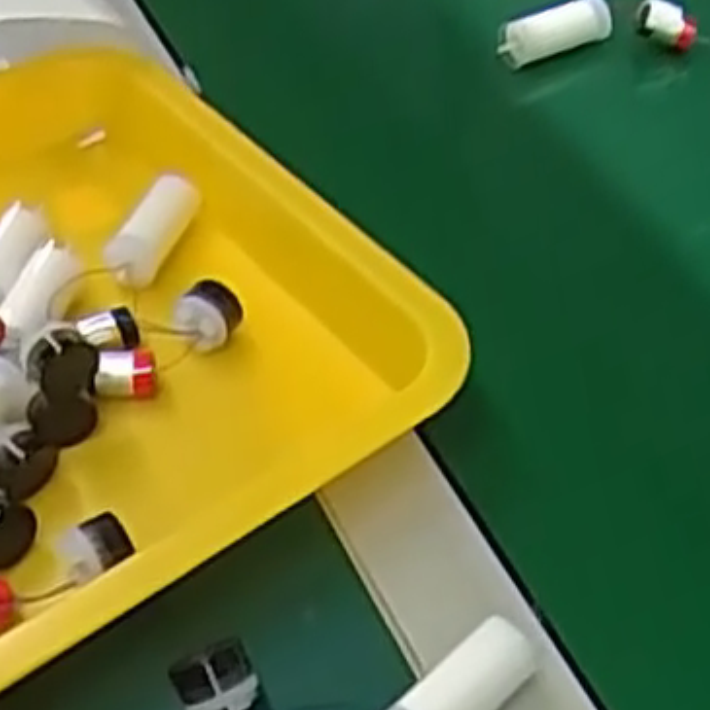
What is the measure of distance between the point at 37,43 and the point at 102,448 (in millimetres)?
206

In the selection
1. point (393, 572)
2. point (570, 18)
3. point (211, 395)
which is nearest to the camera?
point (393, 572)

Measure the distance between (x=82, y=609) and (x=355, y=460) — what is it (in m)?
0.091

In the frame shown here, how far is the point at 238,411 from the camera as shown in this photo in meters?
0.450

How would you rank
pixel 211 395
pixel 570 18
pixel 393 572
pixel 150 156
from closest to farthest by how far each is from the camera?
pixel 393 572
pixel 211 395
pixel 150 156
pixel 570 18

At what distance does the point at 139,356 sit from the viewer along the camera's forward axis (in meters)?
0.456

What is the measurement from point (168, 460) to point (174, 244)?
0.105 metres

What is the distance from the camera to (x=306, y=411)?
42.1 cm

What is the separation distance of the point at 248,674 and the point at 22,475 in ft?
0.359

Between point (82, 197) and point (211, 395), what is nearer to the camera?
point (211, 395)

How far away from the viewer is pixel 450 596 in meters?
0.416

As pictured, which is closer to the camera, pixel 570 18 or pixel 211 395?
pixel 211 395

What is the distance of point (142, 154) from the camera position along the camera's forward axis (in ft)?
1.821

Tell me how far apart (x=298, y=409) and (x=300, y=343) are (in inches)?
1.84

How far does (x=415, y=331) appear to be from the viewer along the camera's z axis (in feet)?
1.453

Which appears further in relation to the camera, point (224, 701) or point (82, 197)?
point (82, 197)

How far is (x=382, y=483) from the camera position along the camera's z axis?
0.413 metres

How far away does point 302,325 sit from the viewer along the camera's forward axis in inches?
18.64

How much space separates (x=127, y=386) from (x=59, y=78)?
182 mm

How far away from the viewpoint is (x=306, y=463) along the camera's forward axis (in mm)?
394

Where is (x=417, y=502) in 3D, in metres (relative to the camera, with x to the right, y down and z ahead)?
(0.020, 0.047, 0.418)

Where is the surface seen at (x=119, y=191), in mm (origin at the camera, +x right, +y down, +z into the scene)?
(-97, -67, 545)

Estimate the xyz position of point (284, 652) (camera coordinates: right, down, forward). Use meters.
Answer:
(-0.021, 0.089, 0.392)
